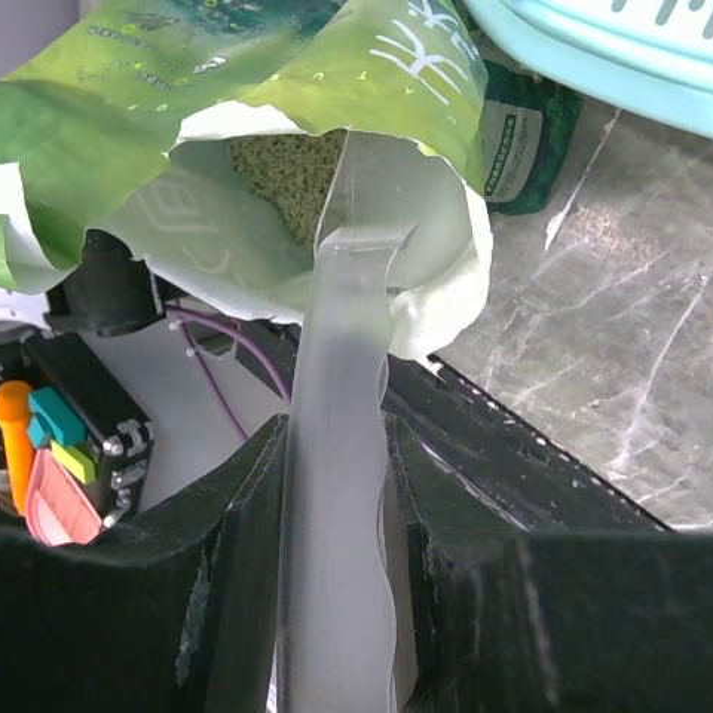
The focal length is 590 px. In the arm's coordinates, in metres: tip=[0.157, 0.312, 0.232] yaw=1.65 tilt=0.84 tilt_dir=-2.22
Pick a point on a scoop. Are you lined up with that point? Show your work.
Scoop: at (346, 284)
Going straight down, the gripper lands at: (622, 277)
Error right in the picture ≈ -0.015 m
Error up in the picture ≈ 0.031 m
Picture right, in the arm's axes = (cos(yaw), sin(yaw)) = (cos(1.65), sin(1.65)) = (-0.079, 0.997)
Picture up, in the arm's axes = (-sin(yaw), cos(yaw)) = (-0.997, -0.079)
Move = error right * picture right + error up * picture up = -0.015 * (-0.079, 0.997) + 0.031 * (-0.997, -0.079) = (-0.030, -0.017) m
Target = tip + move = (0.157, 0.312) + (-0.030, -0.017) = (0.127, 0.295) m
Length of the move = sqrt((-0.030)^2 + (-0.017)^2) = 0.034 m
Lined up (within 0.02 m)? 0.034 >= 0.02, so no
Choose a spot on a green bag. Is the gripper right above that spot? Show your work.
Green bag: at (173, 89)
Going straight down, the gripper lands at: (622, 277)
Error right in the picture ≈ -0.084 m
Error up in the picture ≈ 0.084 m
Picture right, in the arm's axes = (cos(yaw), sin(yaw)) = (cos(1.65), sin(1.65)) = (-0.079, 0.997)
Picture up, in the arm's axes = (-sin(yaw), cos(yaw)) = (-0.997, -0.079)
Move = error right * picture right + error up * picture up = -0.084 * (-0.079, 0.997) + 0.084 * (-0.997, -0.079) = (-0.077, -0.090) m
Target = tip + move = (0.157, 0.312) + (-0.077, -0.090) = (0.080, 0.222) m
Length of the move = sqrt((-0.077)^2 + (-0.090)^2) = 0.118 m
Lined up (within 0.02 m)? 0.118 >= 0.02, so no
